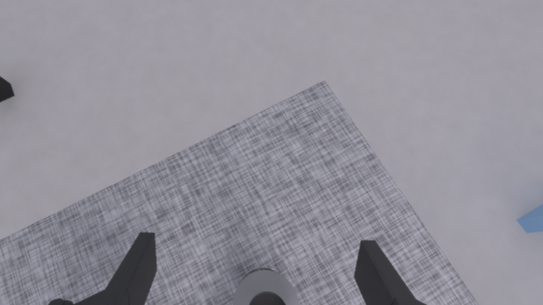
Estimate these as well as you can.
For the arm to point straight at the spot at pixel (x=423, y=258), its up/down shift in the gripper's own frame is 16 cm down.
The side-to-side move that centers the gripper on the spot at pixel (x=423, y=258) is 21 cm right.
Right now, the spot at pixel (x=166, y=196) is 30 cm from the gripper tips.
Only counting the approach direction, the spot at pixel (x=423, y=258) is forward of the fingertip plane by 20 cm.
